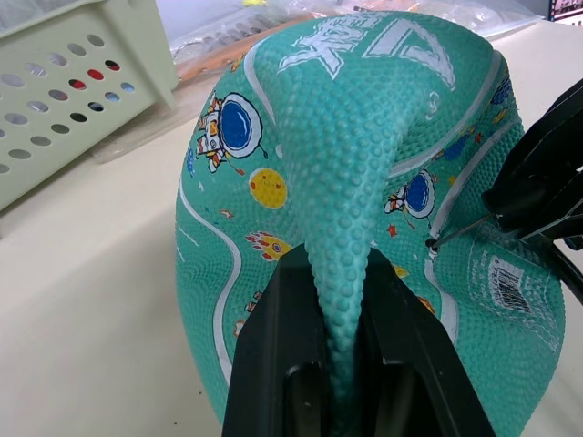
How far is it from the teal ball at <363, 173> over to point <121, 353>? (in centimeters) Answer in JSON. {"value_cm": 19.0}
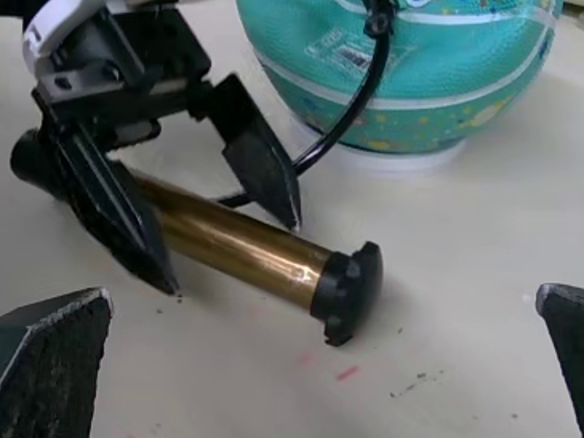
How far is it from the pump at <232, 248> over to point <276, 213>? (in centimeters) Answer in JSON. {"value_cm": 3.6}
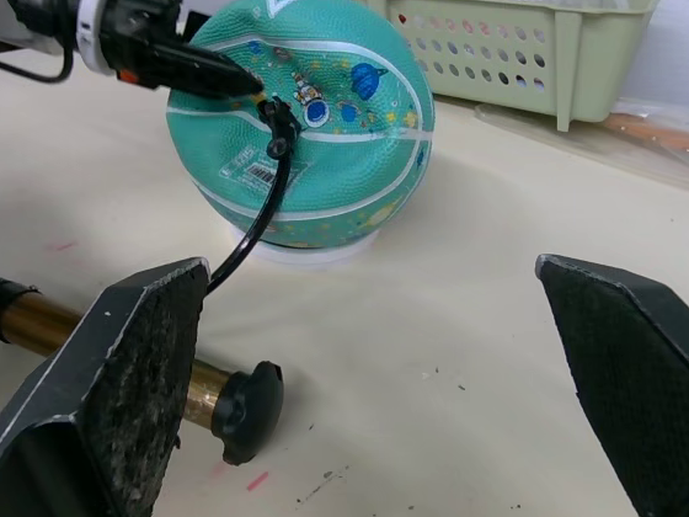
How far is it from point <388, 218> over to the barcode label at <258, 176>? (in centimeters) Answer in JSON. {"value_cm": 8.2}
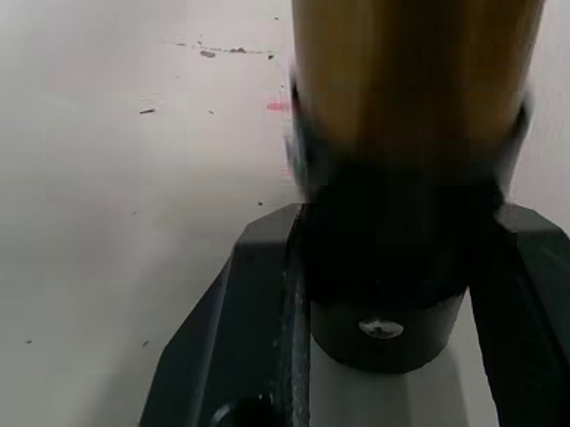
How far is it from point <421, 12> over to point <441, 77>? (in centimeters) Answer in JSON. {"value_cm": 0.8}
